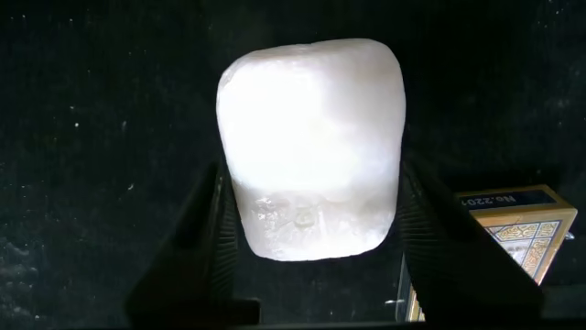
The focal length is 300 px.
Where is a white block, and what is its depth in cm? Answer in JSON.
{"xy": [309, 106], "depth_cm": 9.3}
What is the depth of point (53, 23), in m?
0.09
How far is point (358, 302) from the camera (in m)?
0.17
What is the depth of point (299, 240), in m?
0.12
